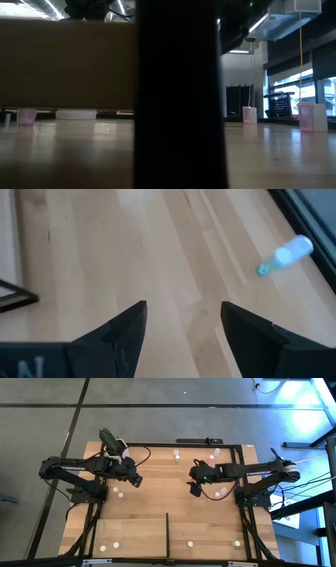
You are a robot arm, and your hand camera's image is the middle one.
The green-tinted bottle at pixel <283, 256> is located 9 inches from the end effector's fingertips.
